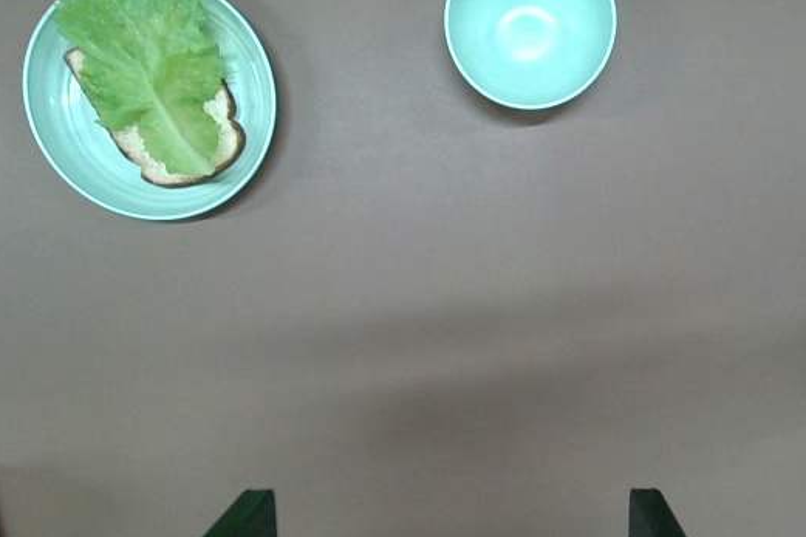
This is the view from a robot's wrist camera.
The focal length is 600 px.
Depth of the green bowl at (529, 20) from the viewer?
A. 220.7 cm
B. 50.8 cm
C. 460.2 cm
D. 105.9 cm
B.
Which direction and how far sideways to align the fingertips with the green bowl at (529, 20)?
A. 4.2 cm right
B. 4.2 cm left
A.
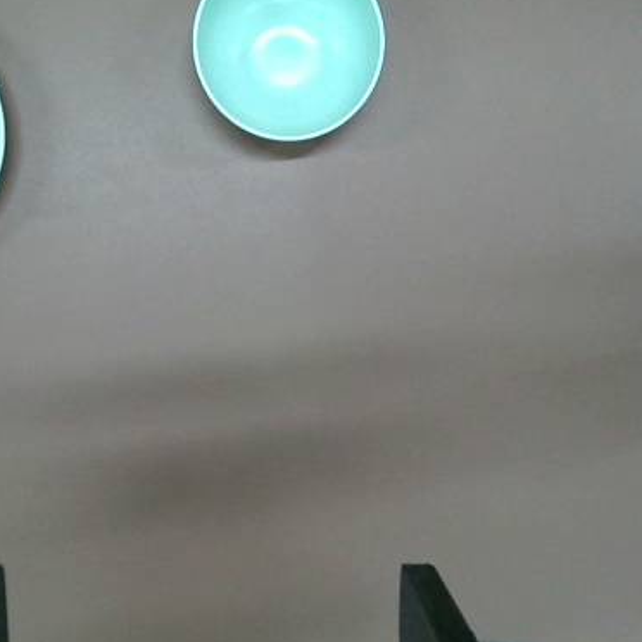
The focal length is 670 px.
Depth of the green bowl at (289, 25) from the viewer?
A. 33.7 cm
B. 50.4 cm
B.
Which direction and how far sideways to align the fingertips with the green bowl at (289, 25)?
A. 4.1 cm left
B. 4.1 cm right
B.
